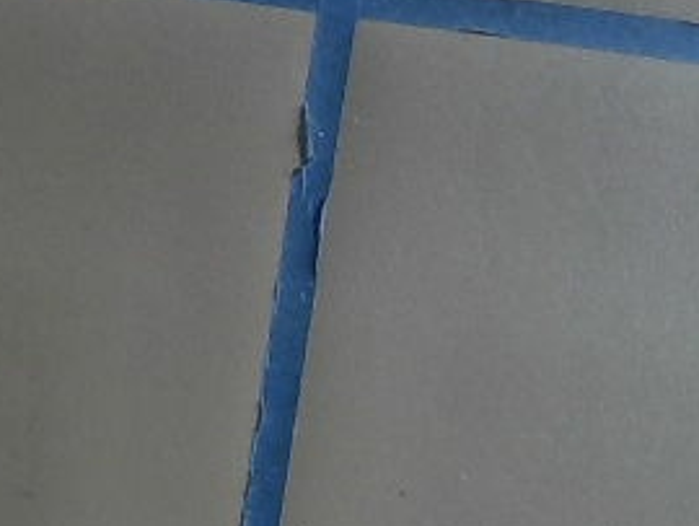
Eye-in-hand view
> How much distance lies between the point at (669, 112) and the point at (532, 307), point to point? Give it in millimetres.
Approx. 59 mm
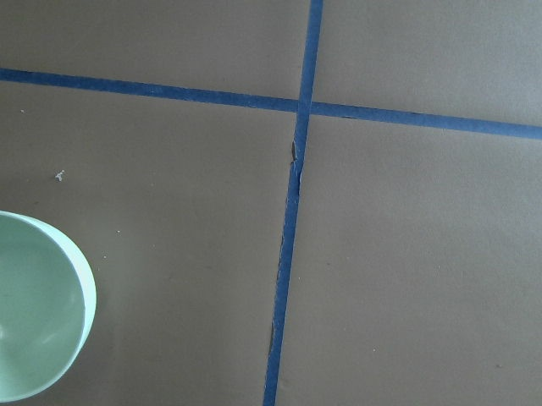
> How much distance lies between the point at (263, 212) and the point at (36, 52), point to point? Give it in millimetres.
Approx. 223 mm
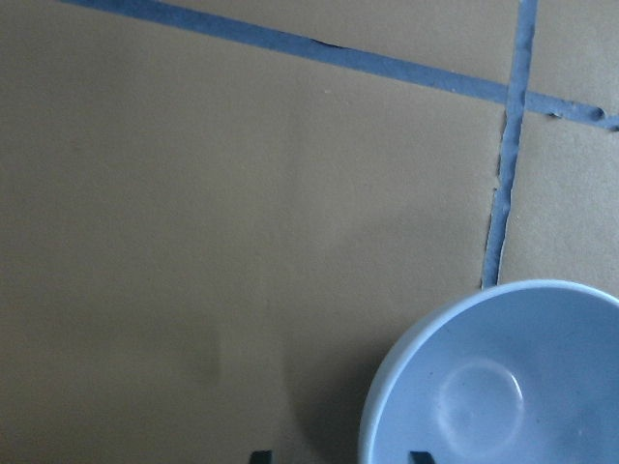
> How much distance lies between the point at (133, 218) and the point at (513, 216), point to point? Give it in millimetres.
Approx. 183 mm
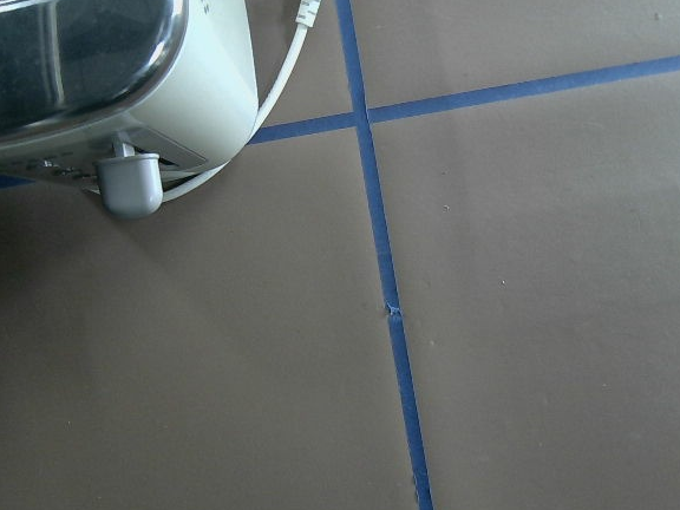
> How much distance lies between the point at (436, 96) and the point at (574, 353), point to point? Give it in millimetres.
Approx. 194 mm
